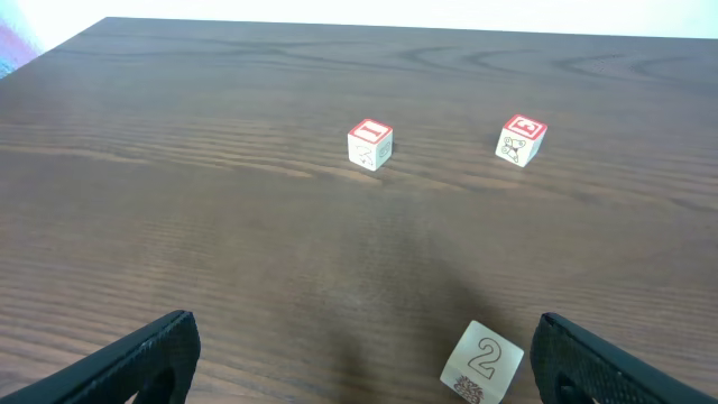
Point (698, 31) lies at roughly 51 centimeters from the camera.
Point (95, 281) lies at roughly 26 centimeters from the camera.
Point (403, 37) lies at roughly 53 centimeters from the camera.
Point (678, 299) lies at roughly 24 centimeters from the camera.
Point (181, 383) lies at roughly 9 centimeters from the camera.
